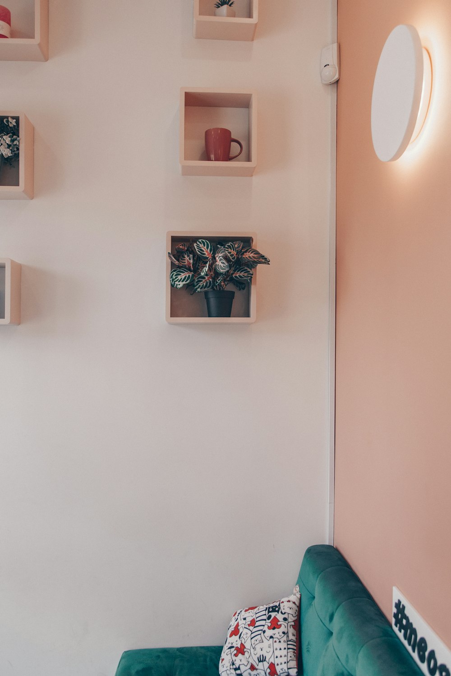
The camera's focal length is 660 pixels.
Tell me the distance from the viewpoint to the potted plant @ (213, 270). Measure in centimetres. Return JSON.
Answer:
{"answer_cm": 195.5}
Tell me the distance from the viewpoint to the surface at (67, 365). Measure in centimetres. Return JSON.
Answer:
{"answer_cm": 206.6}
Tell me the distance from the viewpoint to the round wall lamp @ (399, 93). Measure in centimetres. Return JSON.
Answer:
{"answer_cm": 156.0}
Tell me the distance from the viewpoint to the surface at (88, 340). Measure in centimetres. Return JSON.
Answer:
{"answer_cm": 206.9}
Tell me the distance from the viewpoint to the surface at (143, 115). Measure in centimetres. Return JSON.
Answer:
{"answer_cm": 207.3}
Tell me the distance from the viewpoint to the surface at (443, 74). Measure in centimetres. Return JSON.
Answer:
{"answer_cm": 146.1}
